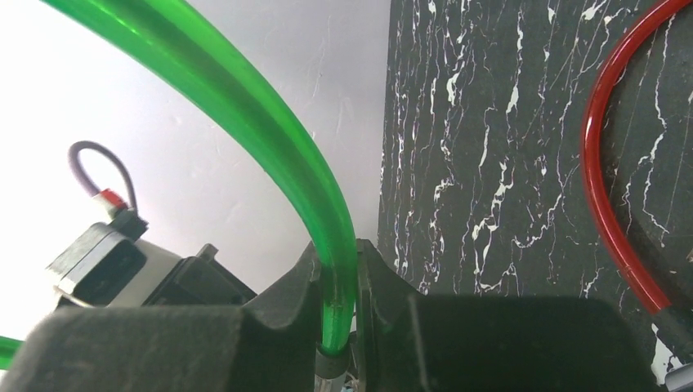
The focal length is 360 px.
Depth order question: does the spot at pixel (x=480, y=51) come after the spot at pixel (x=386, y=250) going away from the camera?
Answer: no
Can you tell how far the spot at pixel (x=672, y=27) is from the camera? Answer in cm. Just the number.
Answer: 22.3
Any idea how far the spot at pixel (x=8, y=170) is from the spot at pixel (x=386, y=250)? Answer in cm. Just the number.
Answer: 73.8
How far back from the lens is the spot at pixel (x=333, y=92)? Answer in cm. Just the number.
Answer: 74.7
How far apart are the spot at pixel (x=672, y=27) and the spot at pixel (x=333, y=92) in real space, point to point? Answer in cm. Just the number.
Answer: 58.6
How far into the scene is the spot at pixel (x=60, y=34), counting from the camera? Answer in cm. Just the number.
Answer: 61.0
